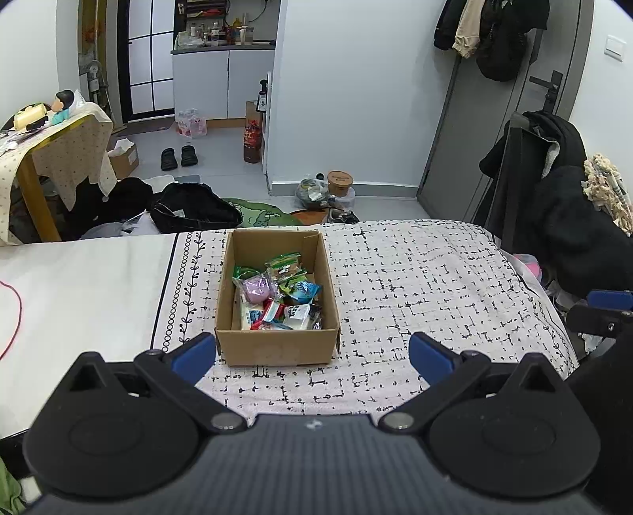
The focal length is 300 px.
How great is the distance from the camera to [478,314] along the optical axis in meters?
0.507

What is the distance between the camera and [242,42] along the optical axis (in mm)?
1877

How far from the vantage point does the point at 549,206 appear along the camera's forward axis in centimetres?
52.6

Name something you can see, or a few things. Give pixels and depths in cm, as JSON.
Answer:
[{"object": "bed", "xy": [415, 285], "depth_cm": 55.5}, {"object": "cardboard box", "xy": [277, 349], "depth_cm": 36.6}]

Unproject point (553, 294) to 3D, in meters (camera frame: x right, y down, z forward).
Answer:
(0.630, 0.077, 0.577)

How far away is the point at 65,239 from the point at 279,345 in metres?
1.334

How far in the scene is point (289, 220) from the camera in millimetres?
1433

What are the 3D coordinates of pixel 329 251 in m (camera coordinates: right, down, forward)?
(0.034, -0.027, 0.610)

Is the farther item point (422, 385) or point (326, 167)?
point (326, 167)

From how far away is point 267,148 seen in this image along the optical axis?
1.500 m

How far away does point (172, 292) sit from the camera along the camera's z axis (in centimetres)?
48.3

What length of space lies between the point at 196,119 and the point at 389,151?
5.087 ft

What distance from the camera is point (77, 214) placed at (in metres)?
1.024

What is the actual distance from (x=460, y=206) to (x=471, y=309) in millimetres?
1072

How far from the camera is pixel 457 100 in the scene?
126.8 cm

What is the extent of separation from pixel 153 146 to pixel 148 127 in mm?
576

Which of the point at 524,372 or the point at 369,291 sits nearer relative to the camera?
the point at 524,372

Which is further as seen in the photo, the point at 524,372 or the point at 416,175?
the point at 416,175
